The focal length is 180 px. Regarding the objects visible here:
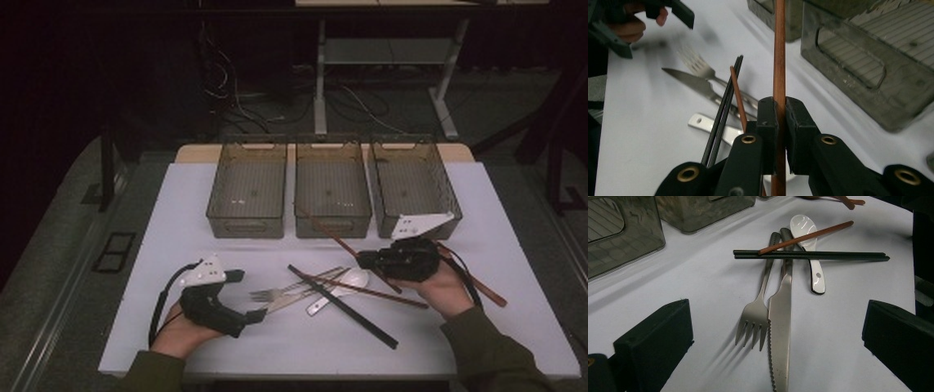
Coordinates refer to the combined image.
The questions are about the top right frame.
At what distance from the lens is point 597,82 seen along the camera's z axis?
1.25 meters

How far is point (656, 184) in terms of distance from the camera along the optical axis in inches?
6.48

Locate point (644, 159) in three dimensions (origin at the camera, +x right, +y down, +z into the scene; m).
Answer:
(-0.120, 0.064, 0.182)

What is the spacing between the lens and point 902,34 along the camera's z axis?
0.25m

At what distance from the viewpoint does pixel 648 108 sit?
8.90 inches

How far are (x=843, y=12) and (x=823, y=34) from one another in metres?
0.09

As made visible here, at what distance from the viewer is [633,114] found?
0.730ft

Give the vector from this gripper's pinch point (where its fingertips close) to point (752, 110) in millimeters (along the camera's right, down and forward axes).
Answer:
(-18, 8, 88)

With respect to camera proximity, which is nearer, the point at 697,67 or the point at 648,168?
the point at 648,168

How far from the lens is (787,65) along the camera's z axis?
0.784 feet

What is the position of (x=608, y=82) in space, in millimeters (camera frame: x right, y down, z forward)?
(-235, -24, 270)

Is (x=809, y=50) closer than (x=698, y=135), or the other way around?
(x=698, y=135)

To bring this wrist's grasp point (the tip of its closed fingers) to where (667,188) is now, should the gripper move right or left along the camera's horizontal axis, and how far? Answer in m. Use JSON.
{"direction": "left", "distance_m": 0.035}

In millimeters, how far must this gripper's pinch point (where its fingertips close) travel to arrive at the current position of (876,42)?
96

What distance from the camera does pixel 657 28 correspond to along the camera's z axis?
356mm

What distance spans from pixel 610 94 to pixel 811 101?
0.913 feet

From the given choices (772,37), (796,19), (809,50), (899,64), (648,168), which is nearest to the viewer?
(899,64)

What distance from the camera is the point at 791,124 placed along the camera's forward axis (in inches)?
3.09

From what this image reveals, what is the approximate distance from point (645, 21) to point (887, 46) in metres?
0.44

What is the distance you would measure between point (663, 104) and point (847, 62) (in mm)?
241

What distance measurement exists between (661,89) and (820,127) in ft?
0.69

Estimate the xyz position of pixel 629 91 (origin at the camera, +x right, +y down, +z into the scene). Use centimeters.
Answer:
(-18.7, -0.9, 25.0)

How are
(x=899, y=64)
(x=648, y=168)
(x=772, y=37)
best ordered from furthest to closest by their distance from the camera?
(x=772, y=37) → (x=648, y=168) → (x=899, y=64)

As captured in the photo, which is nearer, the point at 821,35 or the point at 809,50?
the point at 821,35

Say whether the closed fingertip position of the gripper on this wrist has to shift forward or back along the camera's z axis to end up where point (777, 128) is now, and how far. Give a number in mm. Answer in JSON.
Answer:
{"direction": "back", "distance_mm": 40}

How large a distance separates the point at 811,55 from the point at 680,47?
21.8 centimetres

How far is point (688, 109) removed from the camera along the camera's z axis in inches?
8.46
